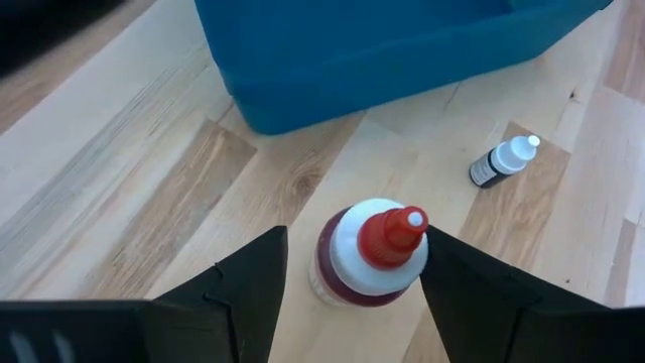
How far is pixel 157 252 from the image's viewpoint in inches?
7.03

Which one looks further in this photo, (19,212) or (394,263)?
(19,212)

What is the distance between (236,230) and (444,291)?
13.1 cm

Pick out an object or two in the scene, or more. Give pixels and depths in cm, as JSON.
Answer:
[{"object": "white cap", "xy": [503, 160], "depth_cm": 18.1}, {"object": "red-capped food coloring bottle", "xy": [368, 255], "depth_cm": 9.3}]

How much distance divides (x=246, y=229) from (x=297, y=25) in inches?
6.12

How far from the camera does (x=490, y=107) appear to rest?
0.231 meters

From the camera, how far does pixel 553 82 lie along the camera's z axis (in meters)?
0.245

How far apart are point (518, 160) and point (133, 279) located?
0.216m

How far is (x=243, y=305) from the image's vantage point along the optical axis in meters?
0.066

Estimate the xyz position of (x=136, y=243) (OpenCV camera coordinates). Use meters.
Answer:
(-0.104, 0.032, 0.179)

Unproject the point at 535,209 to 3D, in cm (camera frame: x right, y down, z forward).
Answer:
(13.5, 1.6, 20.7)

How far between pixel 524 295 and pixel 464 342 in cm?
2.3

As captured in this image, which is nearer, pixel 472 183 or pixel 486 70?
pixel 472 183

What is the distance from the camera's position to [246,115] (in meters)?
0.183

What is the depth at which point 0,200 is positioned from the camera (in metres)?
0.181

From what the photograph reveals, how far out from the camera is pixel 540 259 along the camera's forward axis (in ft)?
0.643

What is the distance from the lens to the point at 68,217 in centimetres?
18.1
